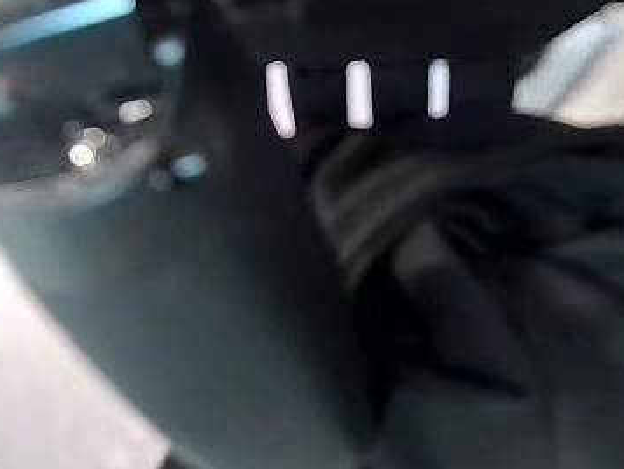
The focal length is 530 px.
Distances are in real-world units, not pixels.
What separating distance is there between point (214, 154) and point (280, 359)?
0.085 ft

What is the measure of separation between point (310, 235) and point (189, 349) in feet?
0.07

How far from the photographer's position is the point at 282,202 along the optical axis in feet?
0.22

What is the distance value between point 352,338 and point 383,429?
0.081ft

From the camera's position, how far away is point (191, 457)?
8.0cm

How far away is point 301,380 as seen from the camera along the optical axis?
0.07 metres

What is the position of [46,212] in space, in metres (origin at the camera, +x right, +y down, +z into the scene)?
(-0.024, -0.002, 0.052)

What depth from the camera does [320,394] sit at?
70 mm

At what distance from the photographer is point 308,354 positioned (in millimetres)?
67

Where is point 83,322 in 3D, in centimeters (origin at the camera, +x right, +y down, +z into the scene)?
(-2.3, 0.9, 5.9)

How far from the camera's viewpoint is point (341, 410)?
0.07 m

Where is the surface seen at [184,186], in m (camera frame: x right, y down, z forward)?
(-0.012, -0.005, 0.052)

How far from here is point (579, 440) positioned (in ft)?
0.37

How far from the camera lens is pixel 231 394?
0.07 m

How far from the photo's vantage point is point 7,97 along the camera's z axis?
5.4 centimetres

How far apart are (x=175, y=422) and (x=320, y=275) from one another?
0.081ft
